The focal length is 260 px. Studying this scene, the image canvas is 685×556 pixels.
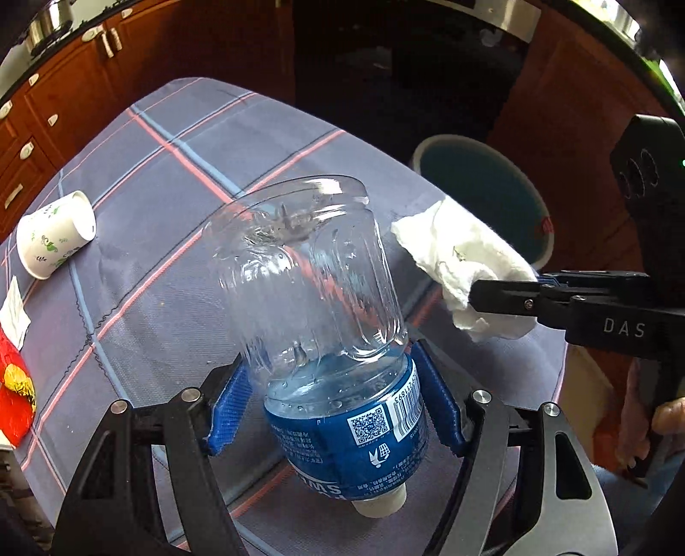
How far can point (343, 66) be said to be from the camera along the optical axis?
532 mm

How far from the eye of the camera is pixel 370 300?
3.97 inches

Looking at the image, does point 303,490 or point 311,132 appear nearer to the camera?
point 303,490

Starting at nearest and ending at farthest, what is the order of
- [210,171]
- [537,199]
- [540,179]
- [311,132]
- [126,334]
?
[126,334] → [210,171] → [311,132] → [537,199] → [540,179]

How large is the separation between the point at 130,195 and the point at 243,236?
21.4 cm

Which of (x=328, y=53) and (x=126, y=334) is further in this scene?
(x=328, y=53)

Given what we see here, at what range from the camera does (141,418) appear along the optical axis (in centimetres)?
6.3

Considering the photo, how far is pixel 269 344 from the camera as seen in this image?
0.313 ft

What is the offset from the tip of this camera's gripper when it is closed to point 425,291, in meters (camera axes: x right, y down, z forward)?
(0.061, -0.026, 0.041)

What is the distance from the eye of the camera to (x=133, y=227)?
184 mm

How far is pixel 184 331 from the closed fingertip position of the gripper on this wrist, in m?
0.10

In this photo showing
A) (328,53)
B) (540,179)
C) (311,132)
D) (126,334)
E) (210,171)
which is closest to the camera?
(126,334)

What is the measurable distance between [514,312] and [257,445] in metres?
0.16

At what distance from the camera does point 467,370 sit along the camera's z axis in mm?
151

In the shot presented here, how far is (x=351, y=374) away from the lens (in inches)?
3.40

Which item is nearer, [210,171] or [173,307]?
[173,307]

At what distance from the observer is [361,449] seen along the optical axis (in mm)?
73

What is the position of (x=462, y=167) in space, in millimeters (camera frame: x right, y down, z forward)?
(202, -178, 362)

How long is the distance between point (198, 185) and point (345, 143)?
143 millimetres

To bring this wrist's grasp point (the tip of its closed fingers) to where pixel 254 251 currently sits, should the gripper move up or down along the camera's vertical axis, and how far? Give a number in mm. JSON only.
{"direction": "up", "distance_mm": 45}

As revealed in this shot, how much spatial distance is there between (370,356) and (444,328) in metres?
0.09

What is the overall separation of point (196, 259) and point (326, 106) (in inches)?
29.06

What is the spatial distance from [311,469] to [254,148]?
253mm

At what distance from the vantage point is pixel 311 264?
3.71 inches

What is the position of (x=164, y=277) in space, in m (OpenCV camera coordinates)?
(-0.128, 0.000, 0.167)

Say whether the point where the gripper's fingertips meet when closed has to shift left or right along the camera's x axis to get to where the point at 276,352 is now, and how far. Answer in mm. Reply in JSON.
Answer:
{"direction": "left", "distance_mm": 22}

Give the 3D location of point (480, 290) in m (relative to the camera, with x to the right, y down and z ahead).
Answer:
(0.078, 0.006, 0.128)
